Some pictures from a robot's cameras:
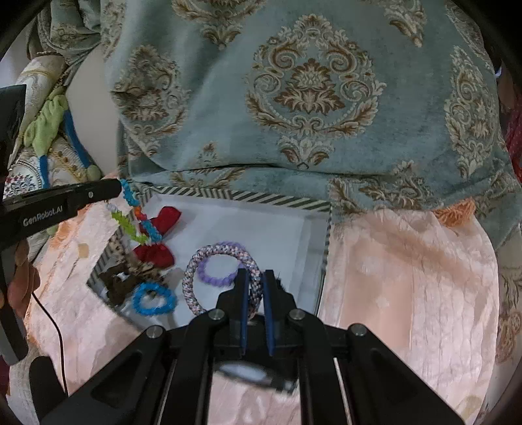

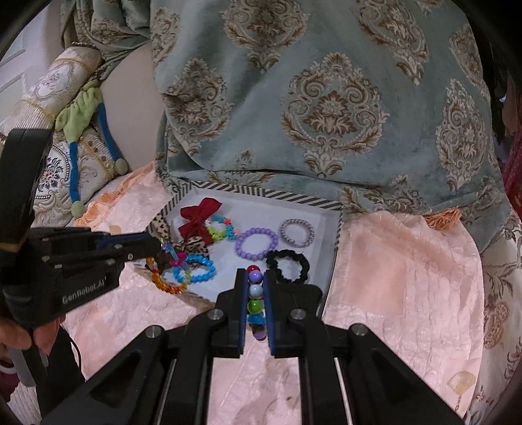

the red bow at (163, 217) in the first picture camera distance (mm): 301
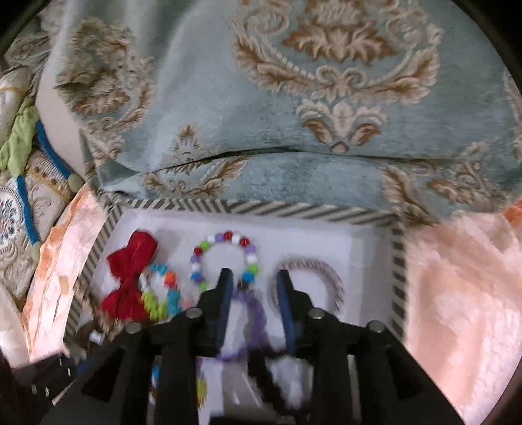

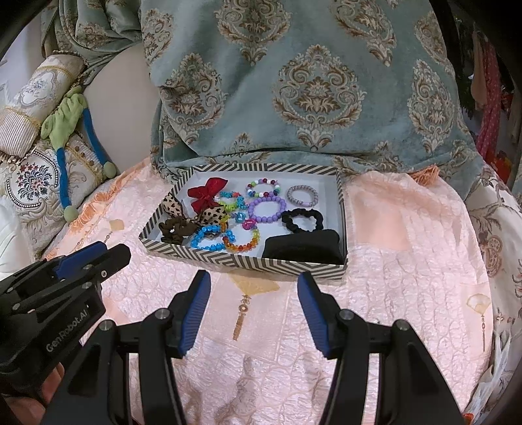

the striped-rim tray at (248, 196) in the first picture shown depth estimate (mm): 289
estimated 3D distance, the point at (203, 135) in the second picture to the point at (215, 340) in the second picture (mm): 459
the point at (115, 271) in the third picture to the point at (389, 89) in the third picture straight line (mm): 330
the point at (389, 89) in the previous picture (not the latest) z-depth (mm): 111
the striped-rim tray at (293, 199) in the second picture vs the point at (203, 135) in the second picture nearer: striped-rim tray at (293, 199) in the second picture
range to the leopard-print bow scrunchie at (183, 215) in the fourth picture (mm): 338
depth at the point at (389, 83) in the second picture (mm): 226
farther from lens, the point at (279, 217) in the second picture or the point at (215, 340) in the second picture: point at (279, 217) in the second picture
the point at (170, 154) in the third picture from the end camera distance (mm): 484
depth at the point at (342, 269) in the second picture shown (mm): 267
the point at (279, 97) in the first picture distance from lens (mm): 248
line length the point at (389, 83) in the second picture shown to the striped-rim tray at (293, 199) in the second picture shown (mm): 297
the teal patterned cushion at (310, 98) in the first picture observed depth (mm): 237
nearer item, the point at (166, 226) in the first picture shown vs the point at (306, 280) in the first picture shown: point at (306, 280) in the first picture shown
